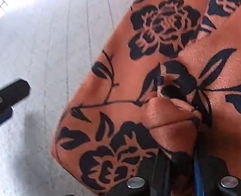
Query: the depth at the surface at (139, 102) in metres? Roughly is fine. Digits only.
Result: 0.16
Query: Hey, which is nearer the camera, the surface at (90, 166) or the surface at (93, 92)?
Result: surface at (90, 166)
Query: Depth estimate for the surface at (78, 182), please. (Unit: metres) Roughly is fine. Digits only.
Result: 0.17
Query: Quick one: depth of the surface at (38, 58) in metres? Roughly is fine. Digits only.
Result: 0.30
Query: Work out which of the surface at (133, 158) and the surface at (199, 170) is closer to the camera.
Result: surface at (199, 170)
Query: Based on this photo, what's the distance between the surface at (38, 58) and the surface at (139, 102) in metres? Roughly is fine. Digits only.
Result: 0.20
